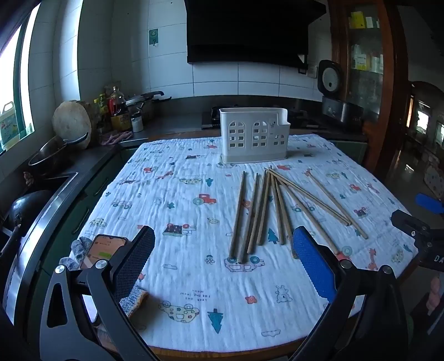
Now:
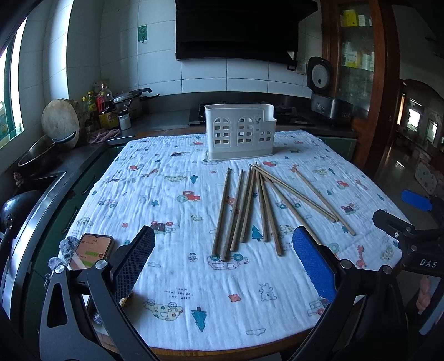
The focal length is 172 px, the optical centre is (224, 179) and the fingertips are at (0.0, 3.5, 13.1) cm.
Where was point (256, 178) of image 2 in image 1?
[271, 182]
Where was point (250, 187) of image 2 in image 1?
[266, 191]
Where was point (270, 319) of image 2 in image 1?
[285, 320]
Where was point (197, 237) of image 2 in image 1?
[214, 239]
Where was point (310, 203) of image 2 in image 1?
[324, 206]
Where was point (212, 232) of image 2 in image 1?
[229, 235]
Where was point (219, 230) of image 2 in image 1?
[236, 233]
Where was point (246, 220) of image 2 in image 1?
[262, 223]
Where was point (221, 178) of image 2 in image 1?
[237, 181]
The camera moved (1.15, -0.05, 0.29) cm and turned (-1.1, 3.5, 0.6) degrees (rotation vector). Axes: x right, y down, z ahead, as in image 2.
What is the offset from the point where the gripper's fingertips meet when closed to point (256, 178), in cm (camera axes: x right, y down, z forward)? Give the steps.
In image 1: (271, 182)
Lens distortion: small
Corrected for the turn = (271, 182) rotated by (1.1, -3.5, -0.6) degrees = (260, 178)
Shift in x = 260 − 256 = 4 px, too small to triangulate
Depth by eye ≈ 37.5 cm
Right of the camera ≈ 7.2 cm
Down from the camera ≈ -0.1 cm
Offset = (right, down, depth) − fingertips = (7.2, -0.1, 37.5) − (0.0, 3.5, 13.1) = (7.2, -3.6, 24.4) cm
Would the fingertips close on that exact spot? no
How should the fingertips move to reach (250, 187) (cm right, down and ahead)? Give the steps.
In image 1: (266, 191)
Lens distortion: small
Corrected for the turn = (266, 191) rotated by (1.1, -3.5, -0.6) degrees = (255, 187)
Shift in x = 255 − 250 = 5 px, too small to triangulate
Depth by eye ≈ 34.7 cm
Right of the camera ≈ 5.4 cm
Down from the camera ≈ 1.7 cm
Offset = (right, down, depth) − fingertips = (5.4, 1.7, 34.7) − (0.0, 3.5, 13.1) = (5.4, -1.8, 21.6) cm
Would the fingertips close on that exact spot? no
